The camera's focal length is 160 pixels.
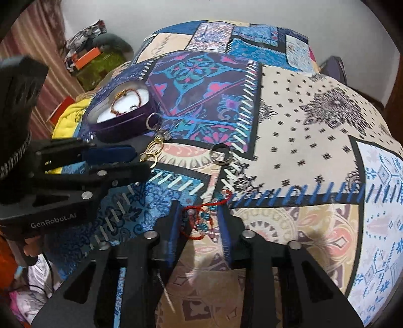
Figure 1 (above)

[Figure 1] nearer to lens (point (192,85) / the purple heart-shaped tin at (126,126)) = The purple heart-shaped tin at (126,126)
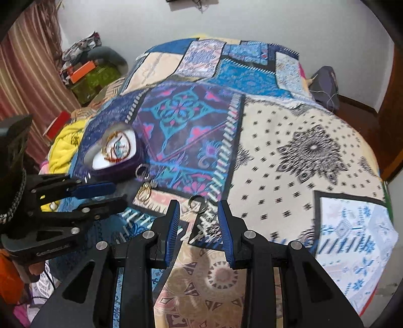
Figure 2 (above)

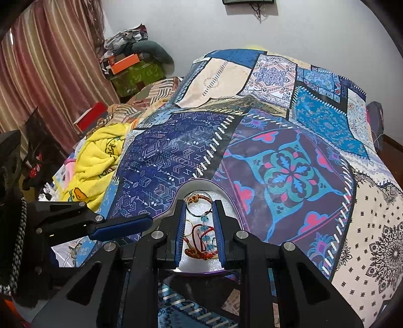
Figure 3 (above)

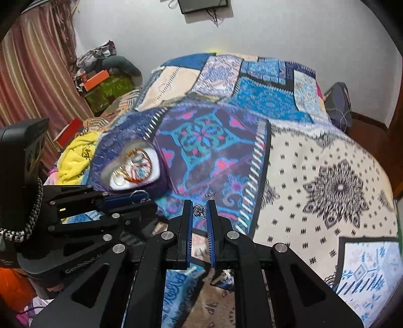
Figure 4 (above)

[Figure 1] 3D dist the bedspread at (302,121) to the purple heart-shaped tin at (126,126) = 20.5cm
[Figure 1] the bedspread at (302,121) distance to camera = 14.0cm
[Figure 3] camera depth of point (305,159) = 16.9cm
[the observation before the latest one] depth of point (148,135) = 28.6cm
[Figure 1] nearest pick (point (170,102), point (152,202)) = Point (152,202)
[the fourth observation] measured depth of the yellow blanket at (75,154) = 46.5cm
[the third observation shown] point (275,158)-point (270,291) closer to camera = Point (270,291)
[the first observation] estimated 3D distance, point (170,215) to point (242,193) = 6.2cm
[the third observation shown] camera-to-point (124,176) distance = 24.1cm
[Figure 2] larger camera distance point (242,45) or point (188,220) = Point (242,45)
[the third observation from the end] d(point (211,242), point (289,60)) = 71.4cm
